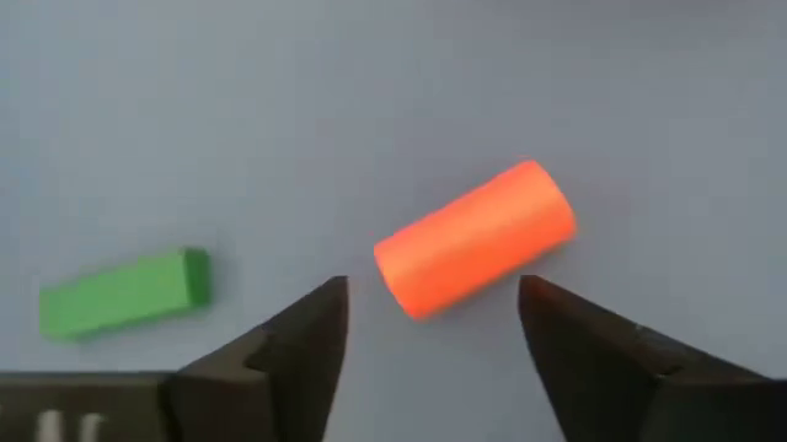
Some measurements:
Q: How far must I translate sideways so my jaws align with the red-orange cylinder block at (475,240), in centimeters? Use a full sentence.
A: The side-to-side move that centers the gripper on the red-orange cylinder block at (475,240) is 1.5 cm to the right.
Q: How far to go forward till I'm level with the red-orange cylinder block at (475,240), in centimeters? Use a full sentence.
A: Along where the gripper points, the separation between its tips and the red-orange cylinder block at (475,240) is 2.2 cm.
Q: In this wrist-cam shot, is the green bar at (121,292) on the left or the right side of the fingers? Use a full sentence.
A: In the photo, the green bar at (121,292) is found to the left of the gripper.
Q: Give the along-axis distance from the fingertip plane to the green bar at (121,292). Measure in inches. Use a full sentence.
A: The along-axis distance from the fingertips to the green bar at (121,292) works out to 2.2 in.
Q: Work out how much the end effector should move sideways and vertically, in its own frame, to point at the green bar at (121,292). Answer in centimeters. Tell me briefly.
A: Shift 13.1 cm to the left and 3.4 cm down.
